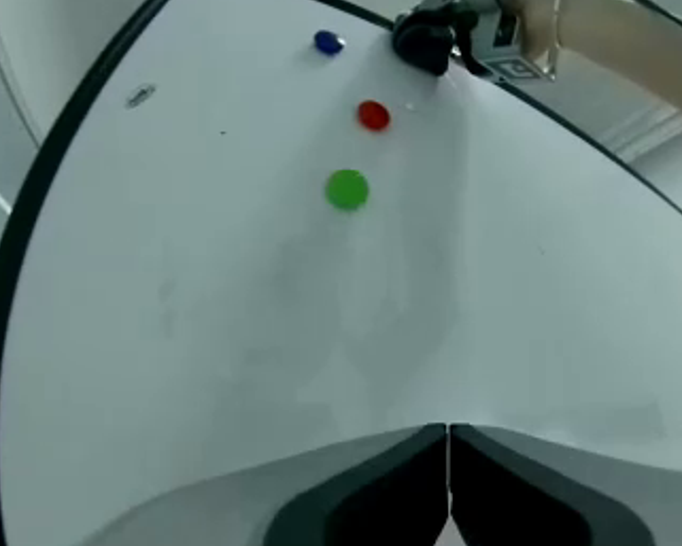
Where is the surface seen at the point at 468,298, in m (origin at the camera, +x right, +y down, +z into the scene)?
(0.092, 0.019, 0.220)

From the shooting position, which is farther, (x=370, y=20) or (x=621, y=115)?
(x=621, y=115)

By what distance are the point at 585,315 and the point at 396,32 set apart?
35.9cm

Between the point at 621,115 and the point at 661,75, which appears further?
the point at 621,115

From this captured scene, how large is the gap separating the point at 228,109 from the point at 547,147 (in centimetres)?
36.4

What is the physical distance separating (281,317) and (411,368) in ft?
0.270

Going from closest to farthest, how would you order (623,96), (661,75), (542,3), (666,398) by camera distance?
(661,75), (542,3), (666,398), (623,96)

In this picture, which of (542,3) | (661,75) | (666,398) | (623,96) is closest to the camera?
(661,75)

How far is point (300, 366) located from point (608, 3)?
0.345 metres

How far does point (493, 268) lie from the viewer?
23.8 cm

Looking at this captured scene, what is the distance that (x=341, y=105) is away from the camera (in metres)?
0.248

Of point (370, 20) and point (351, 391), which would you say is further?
point (370, 20)

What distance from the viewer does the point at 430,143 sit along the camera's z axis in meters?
0.264

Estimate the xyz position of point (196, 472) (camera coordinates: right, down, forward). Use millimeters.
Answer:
(-74, 93, 143)

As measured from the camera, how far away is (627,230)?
0.356 m

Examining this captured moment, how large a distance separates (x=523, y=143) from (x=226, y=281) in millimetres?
344

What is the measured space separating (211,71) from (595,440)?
44.4 centimetres

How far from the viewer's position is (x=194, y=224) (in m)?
0.186

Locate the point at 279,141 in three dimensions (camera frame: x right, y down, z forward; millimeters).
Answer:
(-45, -89, 219)

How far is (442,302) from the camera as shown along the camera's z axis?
21.3cm

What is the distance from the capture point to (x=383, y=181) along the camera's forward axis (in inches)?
9.20

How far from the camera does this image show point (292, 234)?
0.200 m

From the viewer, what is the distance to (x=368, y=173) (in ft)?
0.761
